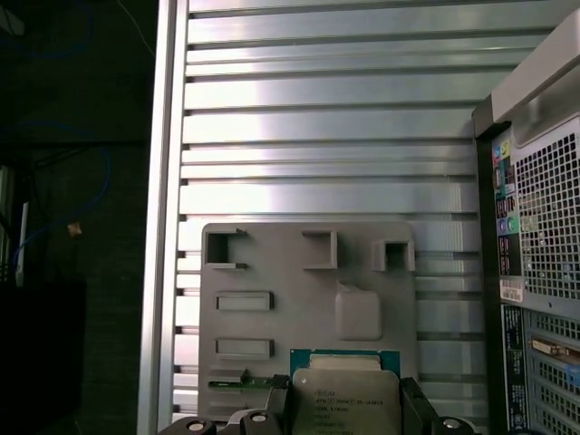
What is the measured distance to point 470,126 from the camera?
14.61 inches

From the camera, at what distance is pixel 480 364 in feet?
1.132

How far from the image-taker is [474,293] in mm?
354

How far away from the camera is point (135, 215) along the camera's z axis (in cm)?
125.8

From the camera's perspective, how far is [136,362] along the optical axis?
3.916 ft

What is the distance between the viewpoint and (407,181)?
37.2 cm

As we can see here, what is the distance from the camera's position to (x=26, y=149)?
1.163 meters

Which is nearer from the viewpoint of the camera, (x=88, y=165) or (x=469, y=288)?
(x=469, y=288)

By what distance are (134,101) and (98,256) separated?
1.882 feet

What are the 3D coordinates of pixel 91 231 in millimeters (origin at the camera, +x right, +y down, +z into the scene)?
(-707, 34, 1266)

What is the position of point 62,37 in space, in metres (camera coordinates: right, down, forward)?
(-0.873, -0.707, 1.358)

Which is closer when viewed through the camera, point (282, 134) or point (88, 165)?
point (282, 134)

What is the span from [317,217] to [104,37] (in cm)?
139.4

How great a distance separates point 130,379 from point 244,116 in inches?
44.42

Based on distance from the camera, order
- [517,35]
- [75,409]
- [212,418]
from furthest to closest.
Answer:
[75,409] > [517,35] > [212,418]

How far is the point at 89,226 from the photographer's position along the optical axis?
127.0 centimetres

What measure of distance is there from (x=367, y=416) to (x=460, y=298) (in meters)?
0.271

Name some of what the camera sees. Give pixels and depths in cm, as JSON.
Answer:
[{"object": "cpu", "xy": [345, 401], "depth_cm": 12.6}]
